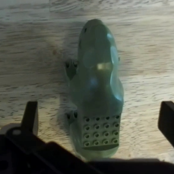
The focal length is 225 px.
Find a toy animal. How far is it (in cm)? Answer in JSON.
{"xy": [98, 85], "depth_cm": 15.6}
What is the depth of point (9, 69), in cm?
20.4
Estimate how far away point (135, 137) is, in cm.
25.1
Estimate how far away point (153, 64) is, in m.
0.214
